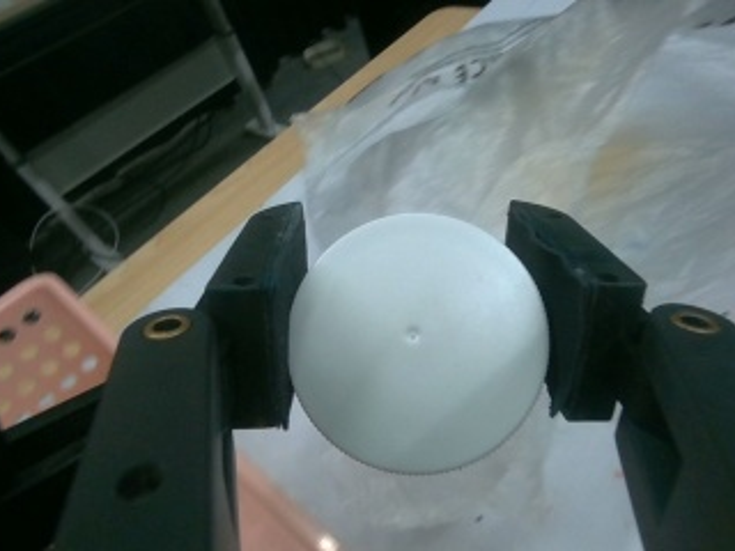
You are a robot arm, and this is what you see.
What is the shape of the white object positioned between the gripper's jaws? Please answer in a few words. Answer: Round, like a disc
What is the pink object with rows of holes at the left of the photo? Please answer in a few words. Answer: A plastic basket
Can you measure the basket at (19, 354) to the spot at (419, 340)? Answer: 0.281 meters
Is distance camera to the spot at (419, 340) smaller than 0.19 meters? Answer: yes
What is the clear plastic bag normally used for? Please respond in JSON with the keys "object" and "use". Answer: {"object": "clear plastic bag", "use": "packaging or holding items"}
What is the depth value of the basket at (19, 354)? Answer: 0.280 meters
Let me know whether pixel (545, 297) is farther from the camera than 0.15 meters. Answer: no
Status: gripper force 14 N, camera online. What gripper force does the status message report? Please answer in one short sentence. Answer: The reported gripper force is 14 N.
